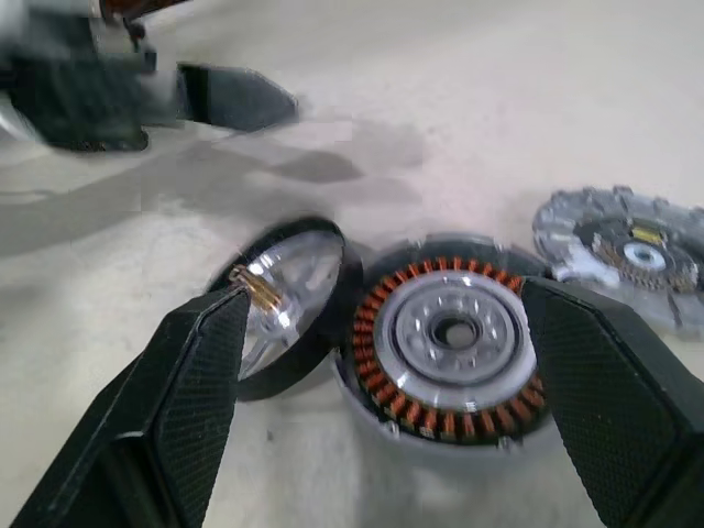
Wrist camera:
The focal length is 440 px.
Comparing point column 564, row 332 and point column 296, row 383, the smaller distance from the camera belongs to point column 564, row 332.
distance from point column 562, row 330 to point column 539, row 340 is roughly 12mm
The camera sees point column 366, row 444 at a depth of 139mm.
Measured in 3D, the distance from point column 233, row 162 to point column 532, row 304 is 195mm.
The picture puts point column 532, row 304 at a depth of 98mm.
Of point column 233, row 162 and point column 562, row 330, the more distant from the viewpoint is point column 233, row 162.
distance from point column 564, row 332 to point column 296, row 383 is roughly 99mm
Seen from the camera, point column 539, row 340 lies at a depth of 95mm.
